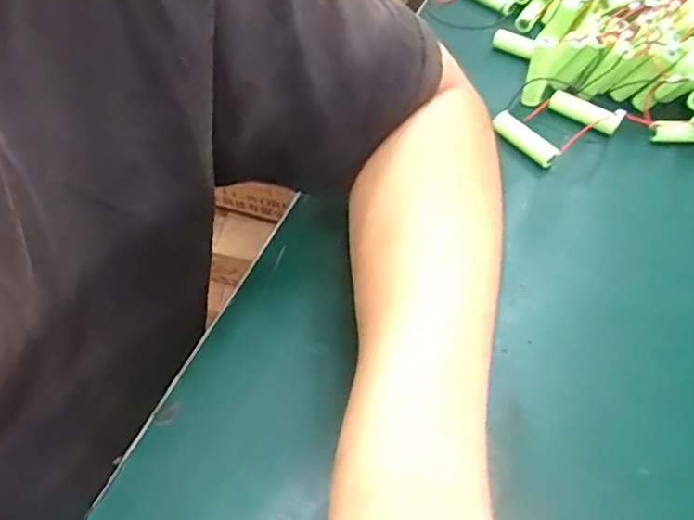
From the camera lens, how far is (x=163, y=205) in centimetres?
27.7

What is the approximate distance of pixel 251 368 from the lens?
1.100 ft

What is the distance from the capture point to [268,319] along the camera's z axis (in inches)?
13.65

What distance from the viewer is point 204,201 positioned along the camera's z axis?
0.294 meters

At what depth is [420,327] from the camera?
26.4 cm

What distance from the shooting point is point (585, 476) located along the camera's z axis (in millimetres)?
321

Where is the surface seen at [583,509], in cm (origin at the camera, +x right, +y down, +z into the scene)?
(11.9, 12.6, 31.5)

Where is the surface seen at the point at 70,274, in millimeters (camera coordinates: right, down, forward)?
(-126, 7, 267)

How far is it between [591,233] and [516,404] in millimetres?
128

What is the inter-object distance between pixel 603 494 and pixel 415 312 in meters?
0.147

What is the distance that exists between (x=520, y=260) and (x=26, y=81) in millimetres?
288

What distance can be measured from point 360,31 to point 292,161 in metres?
0.076

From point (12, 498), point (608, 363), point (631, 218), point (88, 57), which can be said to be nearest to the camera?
point (88, 57)

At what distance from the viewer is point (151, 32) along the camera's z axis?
21.2 cm

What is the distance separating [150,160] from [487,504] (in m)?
0.191

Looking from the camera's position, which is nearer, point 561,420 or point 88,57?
point 88,57

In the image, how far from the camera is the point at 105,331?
0.307 metres

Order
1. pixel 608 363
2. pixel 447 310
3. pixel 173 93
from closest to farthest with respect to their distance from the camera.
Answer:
pixel 173 93
pixel 447 310
pixel 608 363

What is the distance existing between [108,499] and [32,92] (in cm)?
19.1

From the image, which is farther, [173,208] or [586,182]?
[586,182]

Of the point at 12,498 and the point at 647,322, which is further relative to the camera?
the point at 647,322

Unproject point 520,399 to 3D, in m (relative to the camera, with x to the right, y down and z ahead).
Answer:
(0.095, 0.077, 0.339)

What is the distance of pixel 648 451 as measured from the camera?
32.6 cm
